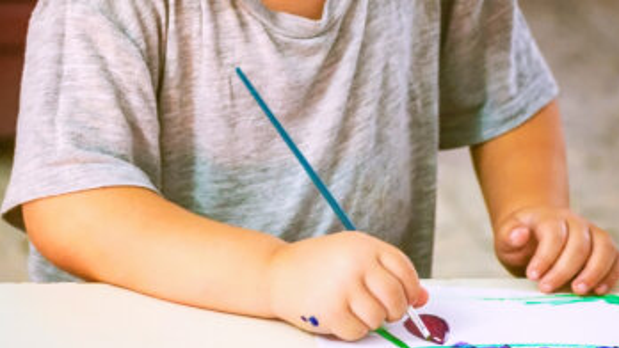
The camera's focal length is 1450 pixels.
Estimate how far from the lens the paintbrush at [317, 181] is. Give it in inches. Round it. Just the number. 29
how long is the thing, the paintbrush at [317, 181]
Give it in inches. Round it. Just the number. 7
